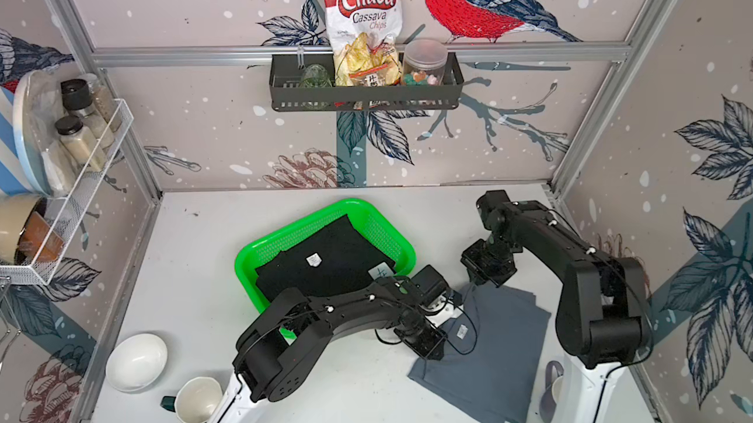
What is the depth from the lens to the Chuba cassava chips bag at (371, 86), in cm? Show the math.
Edges: (338, 87), (404, 86)
Physical span ≈ 14.2 cm
Apparent span = √((404 - 338)² + (87 - 86)²) = 66 px
Focal length ≈ 420 px
Distance = focal length · physical span / apparent span = 420 · 14.2 / 66 = 90.4 cm
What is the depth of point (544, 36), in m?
0.957
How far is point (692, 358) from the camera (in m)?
0.825
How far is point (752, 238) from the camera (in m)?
0.703
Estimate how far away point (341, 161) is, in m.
1.233
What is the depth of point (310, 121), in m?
1.135
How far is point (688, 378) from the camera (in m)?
0.829
